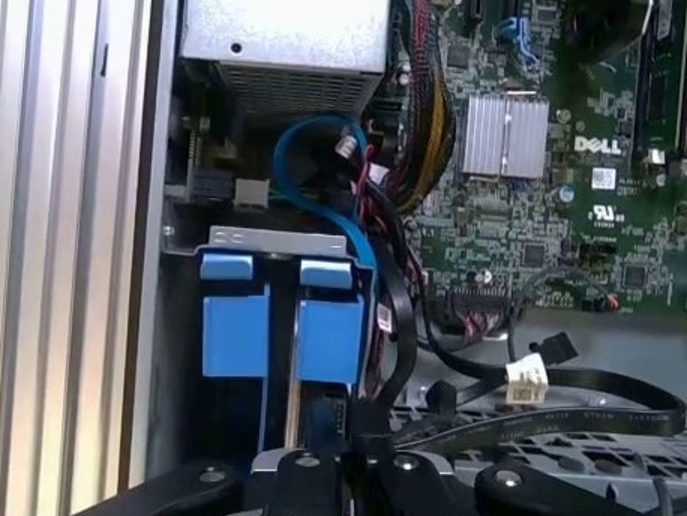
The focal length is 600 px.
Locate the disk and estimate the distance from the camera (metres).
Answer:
(333, 342), 0.193 metres

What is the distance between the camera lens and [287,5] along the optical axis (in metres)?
0.18

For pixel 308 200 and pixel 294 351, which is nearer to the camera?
pixel 294 351

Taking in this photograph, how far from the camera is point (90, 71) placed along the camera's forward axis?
33.1 cm

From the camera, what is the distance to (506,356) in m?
0.35

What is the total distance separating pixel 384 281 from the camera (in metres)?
0.24

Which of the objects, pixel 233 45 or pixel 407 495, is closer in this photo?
pixel 407 495

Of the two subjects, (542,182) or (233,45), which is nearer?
(233,45)

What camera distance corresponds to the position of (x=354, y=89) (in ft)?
0.66

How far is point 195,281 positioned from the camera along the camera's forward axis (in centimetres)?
20.4

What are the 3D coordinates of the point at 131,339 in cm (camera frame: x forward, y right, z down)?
(17.7, -6.5, 2.5)

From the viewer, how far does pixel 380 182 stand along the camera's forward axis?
0.28 m

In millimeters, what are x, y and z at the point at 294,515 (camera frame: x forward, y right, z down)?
(95, -8, 41)

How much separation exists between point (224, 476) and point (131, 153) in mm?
268

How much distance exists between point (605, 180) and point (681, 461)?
14.6 centimetres

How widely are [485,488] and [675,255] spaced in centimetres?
29.1

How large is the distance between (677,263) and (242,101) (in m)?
0.26

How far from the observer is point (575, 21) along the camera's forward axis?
1.011 feet
